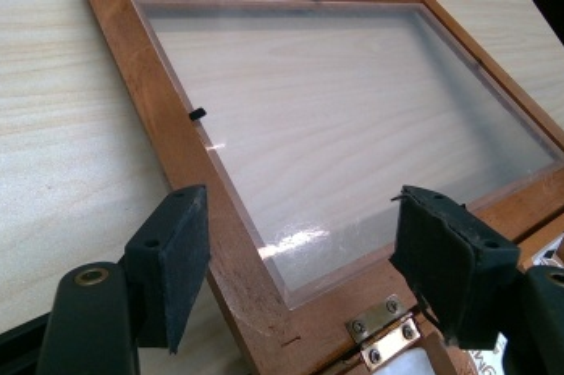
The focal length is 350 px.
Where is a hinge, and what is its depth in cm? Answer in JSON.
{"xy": [382, 328], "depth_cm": 11.3}
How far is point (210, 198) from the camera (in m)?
0.12
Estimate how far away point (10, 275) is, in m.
0.12
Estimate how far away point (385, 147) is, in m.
0.22
